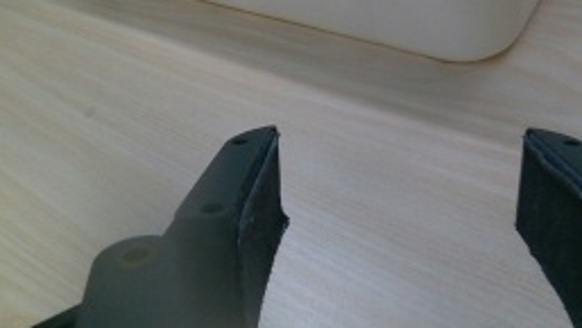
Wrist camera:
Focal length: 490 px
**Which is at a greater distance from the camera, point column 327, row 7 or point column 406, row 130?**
Point column 327, row 7.

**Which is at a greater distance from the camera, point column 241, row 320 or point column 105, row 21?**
Point column 105, row 21.

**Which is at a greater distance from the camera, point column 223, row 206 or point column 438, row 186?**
Point column 438, row 186.

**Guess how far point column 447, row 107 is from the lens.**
18.6 centimetres.

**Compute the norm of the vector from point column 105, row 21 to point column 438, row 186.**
22.6 centimetres.

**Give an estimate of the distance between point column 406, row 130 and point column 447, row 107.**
1.9 centimetres.

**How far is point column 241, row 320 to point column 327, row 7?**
16.9 centimetres.

